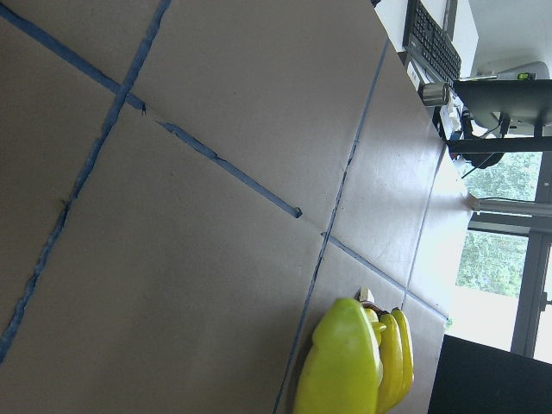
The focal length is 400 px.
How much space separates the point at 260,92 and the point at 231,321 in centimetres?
28.5

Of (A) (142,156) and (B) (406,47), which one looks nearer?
(A) (142,156)

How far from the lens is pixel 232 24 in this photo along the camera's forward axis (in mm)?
450

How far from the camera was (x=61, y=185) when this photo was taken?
0.326 m

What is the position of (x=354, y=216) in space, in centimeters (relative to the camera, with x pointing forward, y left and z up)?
(71.3, -13.8, -1.4)

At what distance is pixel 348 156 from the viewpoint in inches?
26.64

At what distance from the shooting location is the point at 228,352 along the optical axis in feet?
1.632

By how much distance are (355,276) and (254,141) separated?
0.364 meters

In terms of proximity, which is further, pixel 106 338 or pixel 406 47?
pixel 406 47

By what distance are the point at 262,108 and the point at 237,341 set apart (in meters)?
0.296

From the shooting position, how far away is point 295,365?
0.613m

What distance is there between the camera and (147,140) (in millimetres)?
382

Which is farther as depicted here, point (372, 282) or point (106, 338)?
point (372, 282)

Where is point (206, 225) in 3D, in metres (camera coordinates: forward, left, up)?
(0.450, 0.078, -0.018)

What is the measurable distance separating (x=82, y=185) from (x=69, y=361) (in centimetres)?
15.2

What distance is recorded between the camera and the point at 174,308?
426mm

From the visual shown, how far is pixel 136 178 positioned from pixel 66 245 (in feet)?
0.278

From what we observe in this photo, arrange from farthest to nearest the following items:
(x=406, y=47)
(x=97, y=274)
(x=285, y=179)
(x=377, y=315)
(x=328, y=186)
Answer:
(x=406, y=47) > (x=377, y=315) > (x=328, y=186) > (x=285, y=179) > (x=97, y=274)

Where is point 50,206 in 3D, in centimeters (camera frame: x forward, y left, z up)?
(32.1, 18.1, 0.2)

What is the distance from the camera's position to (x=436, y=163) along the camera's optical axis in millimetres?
1028

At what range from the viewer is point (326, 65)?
1.970ft

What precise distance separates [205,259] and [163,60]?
21.2 centimetres

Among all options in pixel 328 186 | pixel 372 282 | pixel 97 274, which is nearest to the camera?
pixel 97 274
